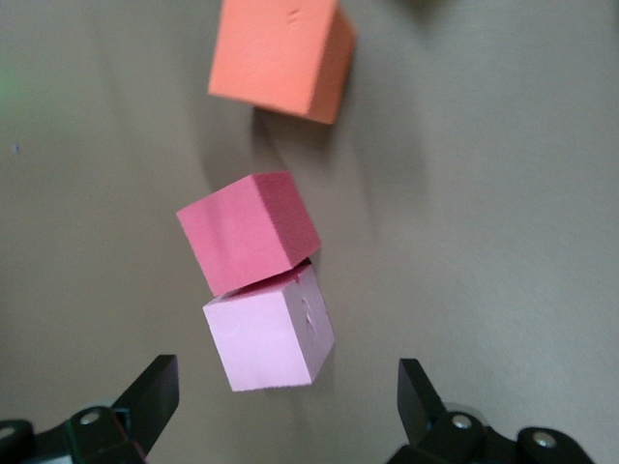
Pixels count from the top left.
am i left of the pink block near 272,331
(Y/N) Answer: N.
Is the red block near 282,58 less than 300 millimetres from the gripper's fingertips? (Y/N) Answer: Y.
In the direction the fingers point, how far is the pink block near 272,331 ahead of the jaws (millimeters)? Answer: 65
